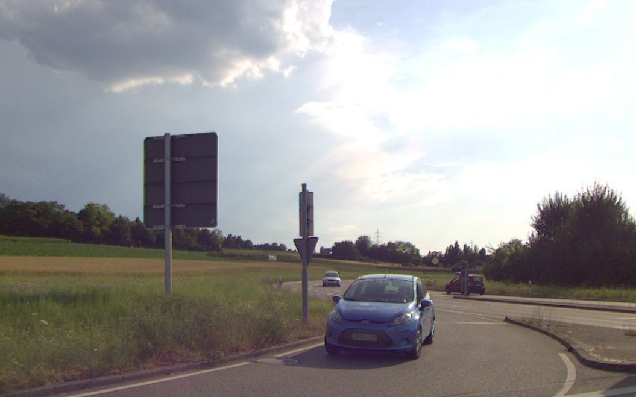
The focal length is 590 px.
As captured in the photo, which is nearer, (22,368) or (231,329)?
(22,368)

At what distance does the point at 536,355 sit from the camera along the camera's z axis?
10316 mm

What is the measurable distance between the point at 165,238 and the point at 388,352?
8.14 metres

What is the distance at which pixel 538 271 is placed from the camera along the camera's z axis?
5776 cm

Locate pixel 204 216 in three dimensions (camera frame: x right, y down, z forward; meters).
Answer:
(-3.15, 0.48, 16.25)

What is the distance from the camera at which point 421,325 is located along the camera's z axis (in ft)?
36.5

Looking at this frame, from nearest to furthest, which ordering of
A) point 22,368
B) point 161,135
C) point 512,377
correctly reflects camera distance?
point 22,368 < point 512,377 < point 161,135

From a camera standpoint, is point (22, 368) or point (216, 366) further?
point (216, 366)

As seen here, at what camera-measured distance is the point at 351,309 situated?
10686 mm

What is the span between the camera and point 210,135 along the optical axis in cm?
1652

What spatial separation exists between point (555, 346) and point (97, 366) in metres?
8.57

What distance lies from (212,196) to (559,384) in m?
10.6

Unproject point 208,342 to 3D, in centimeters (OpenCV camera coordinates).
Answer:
(-189, 239, 999)

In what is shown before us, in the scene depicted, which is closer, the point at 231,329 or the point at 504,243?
the point at 231,329

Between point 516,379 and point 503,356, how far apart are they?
218 centimetres

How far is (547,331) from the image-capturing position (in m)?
14.5

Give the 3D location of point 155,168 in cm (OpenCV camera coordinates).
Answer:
(-460, -82, 1677)

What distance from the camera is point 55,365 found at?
7.49 m

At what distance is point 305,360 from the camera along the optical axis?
9.50 metres

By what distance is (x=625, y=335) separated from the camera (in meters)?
13.0

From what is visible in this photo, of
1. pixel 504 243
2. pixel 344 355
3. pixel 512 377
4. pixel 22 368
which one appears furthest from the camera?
pixel 504 243

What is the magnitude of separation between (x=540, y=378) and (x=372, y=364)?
2.42 m

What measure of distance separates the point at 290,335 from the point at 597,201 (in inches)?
1935
